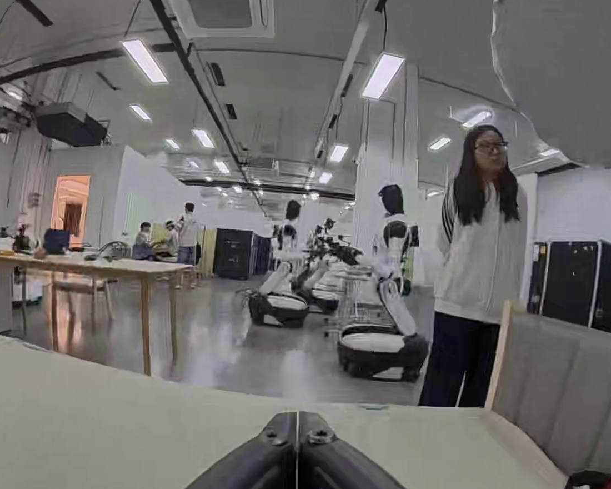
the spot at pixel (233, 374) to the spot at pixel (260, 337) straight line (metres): 1.08
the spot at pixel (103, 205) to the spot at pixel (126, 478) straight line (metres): 7.07
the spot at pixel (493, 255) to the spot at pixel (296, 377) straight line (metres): 1.66
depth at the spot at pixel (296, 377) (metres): 2.22
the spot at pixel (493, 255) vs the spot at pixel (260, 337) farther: spot at pixel (260, 337)
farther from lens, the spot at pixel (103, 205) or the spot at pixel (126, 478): spot at pixel (103, 205)
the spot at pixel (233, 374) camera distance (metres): 2.14
